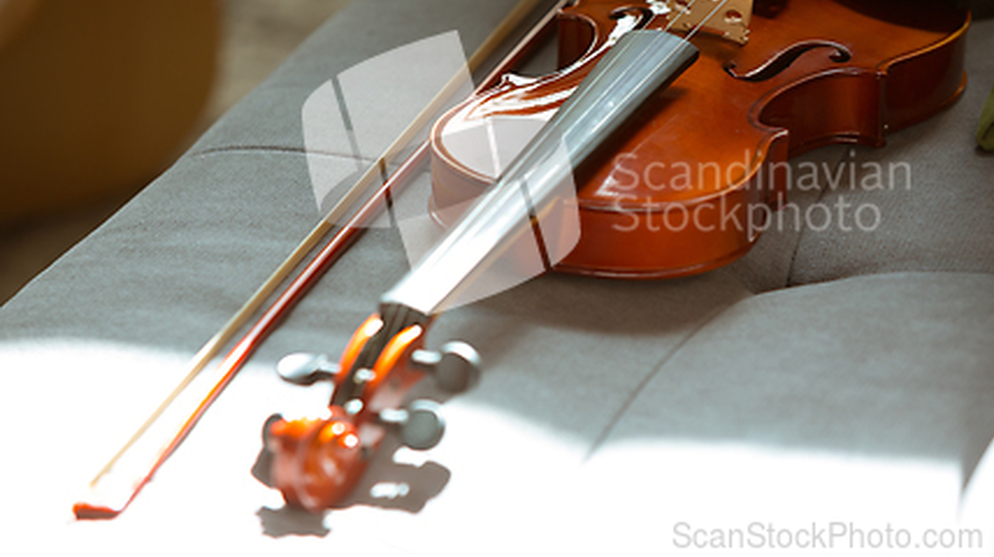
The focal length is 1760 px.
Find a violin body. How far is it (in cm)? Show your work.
Position in the image: (716, 107)
Edge pixels: (433, 205), (967, 24)
Span in pixels = √((967 − 433)² + (205 − 24)²) = 564 px
Real span ≈ 25.6 cm
Distance from the camera = focal length × real span / span in pixels = 1760 × 25.6 / 564 = 79.9 cm
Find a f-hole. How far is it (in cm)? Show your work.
Position in the image: (788, 59)
Edge pixels: (730, 75), (848, 49)
Span in pixels = √((848 − 730)² + (75 − 49)²) = 121 px
Real span ≈ 5.7 cm
Distance from the camera = focal length × real span / span in pixels = 1760 × 5.7 / 121 = 82.9 cm
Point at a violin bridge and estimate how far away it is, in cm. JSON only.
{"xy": [709, 3], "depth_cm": 83.8}
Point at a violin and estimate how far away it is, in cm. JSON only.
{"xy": [642, 152], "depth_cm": 74.2}
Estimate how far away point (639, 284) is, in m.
0.75
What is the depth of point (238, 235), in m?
0.78
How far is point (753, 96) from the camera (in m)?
0.79
